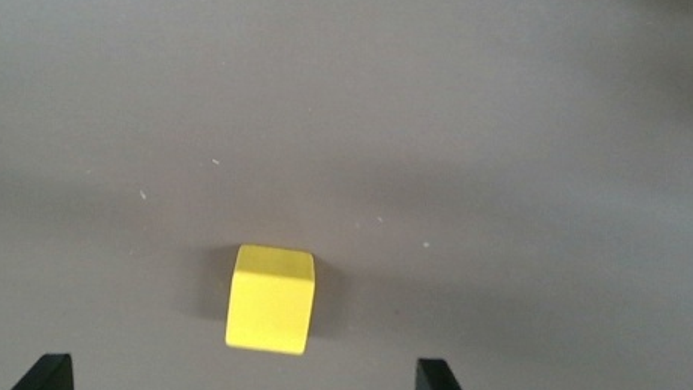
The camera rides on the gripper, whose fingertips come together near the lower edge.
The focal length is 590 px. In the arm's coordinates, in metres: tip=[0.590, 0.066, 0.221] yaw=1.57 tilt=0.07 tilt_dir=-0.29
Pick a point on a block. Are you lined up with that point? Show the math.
Block: pixel (271, 298)
Going straight down, the gripper lands at: (275, 186)
Error right in the picture ≈ -0.002 m
Error up in the picture ≈ -0.059 m
Picture right, in the arm's axes = (cos(yaw), sin(yaw)) = (cos(1.57), sin(1.57)) = (0.001, 1.000)
Picture up, in the arm's axes = (-sin(yaw), cos(yaw)) = (-1.000, 0.001)
Move = error right × picture right + error up × picture up = -0.002 × (0.001, 1.000) + (-0.059) × (-1.000, 0.001) = (0.059, -0.002) m
Target = tip + move = (0.590, 0.066) + (0.059, -0.002) = (0.649, 0.064) m
Distance to move = √(0.059² + (-0.002)²) = 0.059 m
Lined up (within 0.02 m)? 0.059 ≥ 0.02, so no
